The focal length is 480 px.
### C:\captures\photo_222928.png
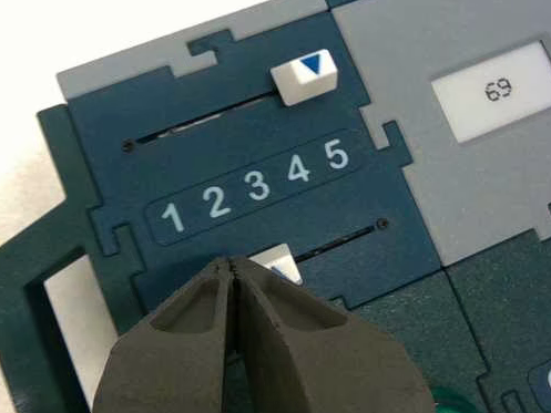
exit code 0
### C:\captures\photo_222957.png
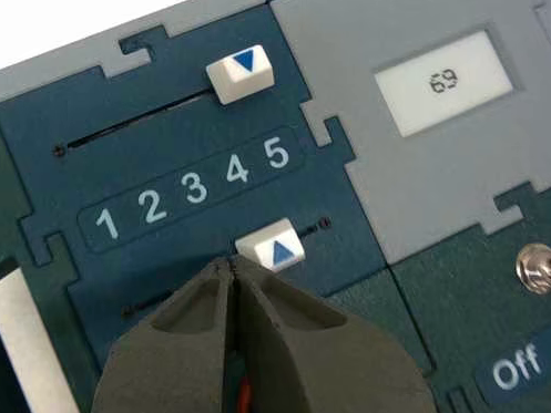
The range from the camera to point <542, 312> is 18.2 centimetres.
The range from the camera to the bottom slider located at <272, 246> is 15.0 centimetres.
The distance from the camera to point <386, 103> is 17.5 centimetres.
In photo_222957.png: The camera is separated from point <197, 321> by 9.4 centimetres.
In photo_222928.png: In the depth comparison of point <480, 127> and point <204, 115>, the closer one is point <204, 115>.
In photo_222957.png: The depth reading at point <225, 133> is 15.8 centimetres.
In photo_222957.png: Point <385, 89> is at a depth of 17.5 centimetres.
